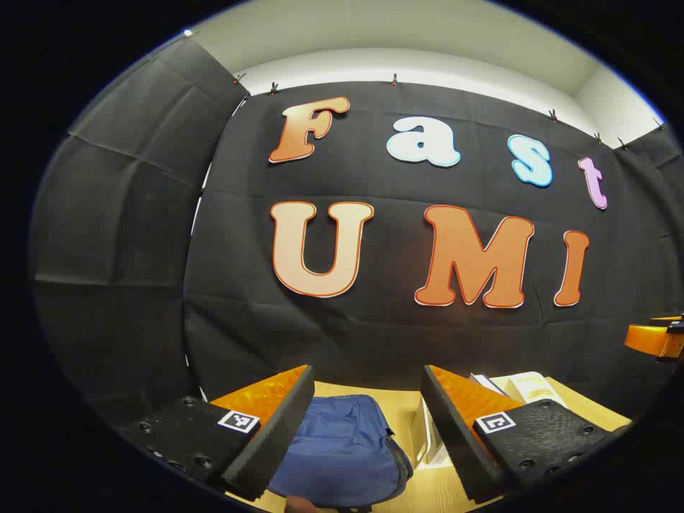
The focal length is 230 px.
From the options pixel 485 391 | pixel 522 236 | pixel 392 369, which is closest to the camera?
pixel 485 391

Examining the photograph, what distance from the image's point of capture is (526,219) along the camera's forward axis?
0.55 meters

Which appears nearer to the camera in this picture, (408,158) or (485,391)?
(485,391)

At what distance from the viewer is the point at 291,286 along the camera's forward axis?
694 mm

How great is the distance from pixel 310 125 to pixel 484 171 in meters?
0.63

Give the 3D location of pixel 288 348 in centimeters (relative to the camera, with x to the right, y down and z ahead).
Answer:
(-20.0, 37.0, 74.1)

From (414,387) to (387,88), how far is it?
1321mm

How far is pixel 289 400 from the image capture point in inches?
3.48

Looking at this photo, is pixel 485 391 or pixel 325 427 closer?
pixel 485 391

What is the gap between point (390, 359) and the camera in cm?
67.4

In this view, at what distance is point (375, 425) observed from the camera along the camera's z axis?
1.288 ft

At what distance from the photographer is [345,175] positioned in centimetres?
67.0

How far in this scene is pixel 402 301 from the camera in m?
0.65

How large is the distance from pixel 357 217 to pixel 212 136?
72.5 cm

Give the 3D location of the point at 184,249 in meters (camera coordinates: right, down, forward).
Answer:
(-0.596, -0.035, 0.715)

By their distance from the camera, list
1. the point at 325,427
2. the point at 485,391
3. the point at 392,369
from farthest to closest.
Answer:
the point at 392,369, the point at 325,427, the point at 485,391

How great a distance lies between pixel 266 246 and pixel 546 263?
94.0 centimetres

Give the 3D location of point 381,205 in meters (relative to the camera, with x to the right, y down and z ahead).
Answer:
(0.114, -0.171, 0.648)

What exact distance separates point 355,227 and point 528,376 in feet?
2.35

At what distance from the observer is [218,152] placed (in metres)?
0.74

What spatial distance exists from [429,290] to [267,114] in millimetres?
969

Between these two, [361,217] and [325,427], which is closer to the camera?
[325,427]

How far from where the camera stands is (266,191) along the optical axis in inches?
27.81
